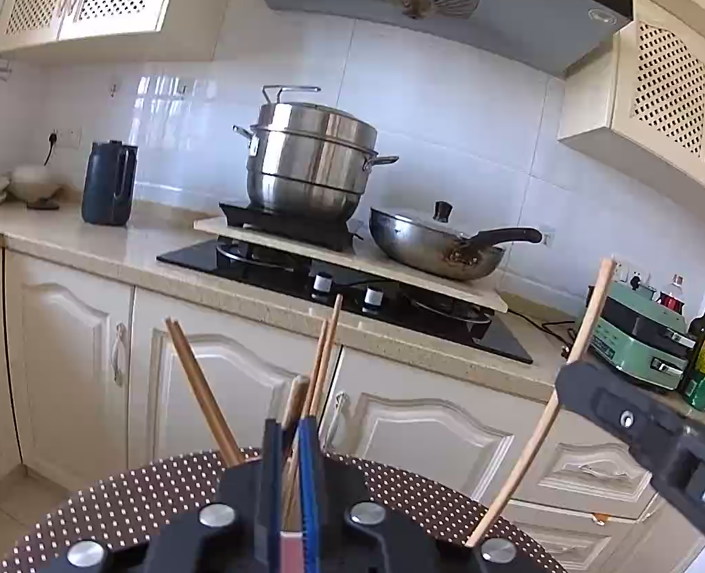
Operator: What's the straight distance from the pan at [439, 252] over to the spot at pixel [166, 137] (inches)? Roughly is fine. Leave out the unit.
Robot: 38
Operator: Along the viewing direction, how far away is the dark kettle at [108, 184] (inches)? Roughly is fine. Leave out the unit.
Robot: 37
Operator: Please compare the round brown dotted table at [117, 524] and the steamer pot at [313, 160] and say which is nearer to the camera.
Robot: round brown dotted table
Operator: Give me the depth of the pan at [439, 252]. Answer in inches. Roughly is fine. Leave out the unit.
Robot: 32
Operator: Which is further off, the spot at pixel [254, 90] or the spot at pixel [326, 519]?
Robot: spot at pixel [254, 90]
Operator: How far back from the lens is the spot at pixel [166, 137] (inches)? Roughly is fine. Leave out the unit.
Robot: 49
